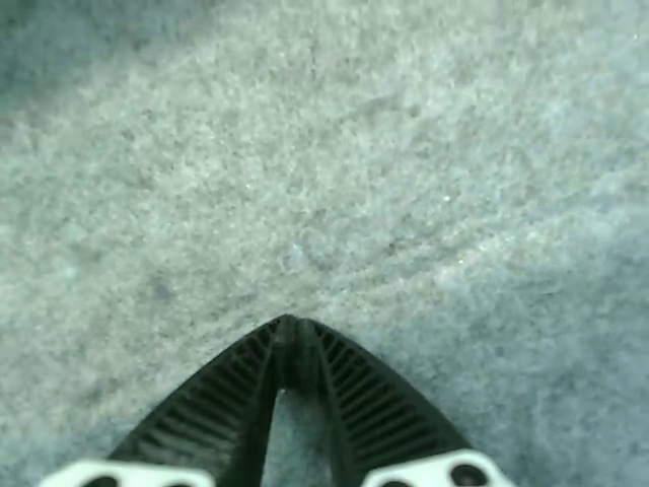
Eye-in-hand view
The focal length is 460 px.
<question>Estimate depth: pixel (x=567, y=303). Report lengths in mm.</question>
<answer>112 mm.</answer>
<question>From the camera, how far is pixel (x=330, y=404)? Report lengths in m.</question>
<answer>0.094 m.</answer>
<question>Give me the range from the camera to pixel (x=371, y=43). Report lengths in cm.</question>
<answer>11.5 cm.</answer>
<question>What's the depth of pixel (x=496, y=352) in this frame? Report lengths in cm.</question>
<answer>11.4 cm.</answer>
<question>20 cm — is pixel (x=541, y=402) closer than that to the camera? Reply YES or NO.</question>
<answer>YES.</answer>
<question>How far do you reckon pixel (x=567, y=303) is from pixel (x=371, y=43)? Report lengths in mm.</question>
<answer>81 mm.</answer>
